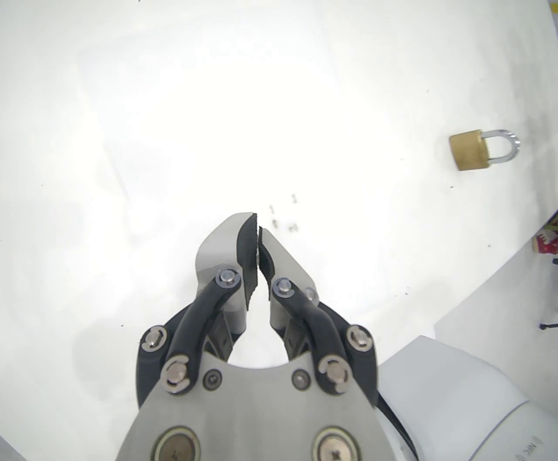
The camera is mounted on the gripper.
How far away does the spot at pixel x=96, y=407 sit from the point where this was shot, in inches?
6.6 in
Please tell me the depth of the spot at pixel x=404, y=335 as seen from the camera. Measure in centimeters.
25.8 cm
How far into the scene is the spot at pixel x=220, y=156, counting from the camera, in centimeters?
16.9 cm
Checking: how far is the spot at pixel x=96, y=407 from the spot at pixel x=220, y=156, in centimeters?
24.5 cm
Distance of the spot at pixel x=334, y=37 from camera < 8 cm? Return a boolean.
false
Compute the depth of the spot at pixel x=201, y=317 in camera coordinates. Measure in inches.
3.0 in
